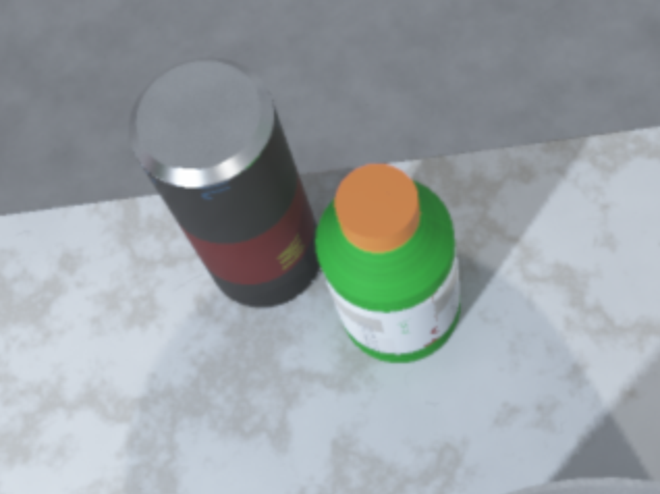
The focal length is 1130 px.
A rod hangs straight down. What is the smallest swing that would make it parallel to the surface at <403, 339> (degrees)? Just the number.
0

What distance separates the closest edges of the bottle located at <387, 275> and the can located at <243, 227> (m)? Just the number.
0.013

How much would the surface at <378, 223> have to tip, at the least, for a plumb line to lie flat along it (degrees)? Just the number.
90

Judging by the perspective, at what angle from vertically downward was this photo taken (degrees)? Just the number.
24

